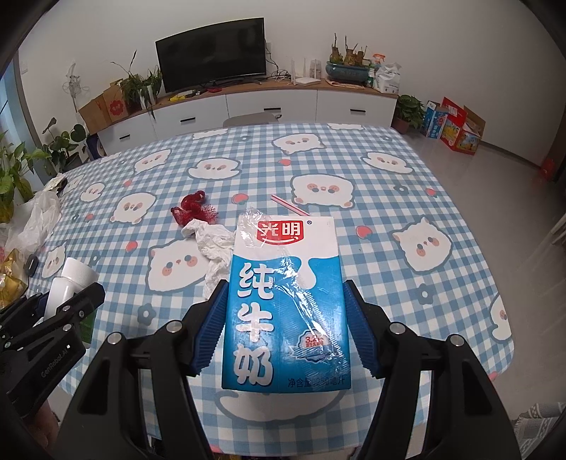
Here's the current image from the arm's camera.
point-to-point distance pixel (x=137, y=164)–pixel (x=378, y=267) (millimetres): 548
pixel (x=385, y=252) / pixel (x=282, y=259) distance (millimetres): 193
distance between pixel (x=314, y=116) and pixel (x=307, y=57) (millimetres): 463
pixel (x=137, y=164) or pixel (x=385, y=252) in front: pixel (x=385, y=252)
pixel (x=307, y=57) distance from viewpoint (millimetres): 1147
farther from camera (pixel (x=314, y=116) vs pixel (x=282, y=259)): pixel (x=314, y=116)
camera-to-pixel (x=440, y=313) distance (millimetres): 207
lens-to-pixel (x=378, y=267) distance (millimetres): 252
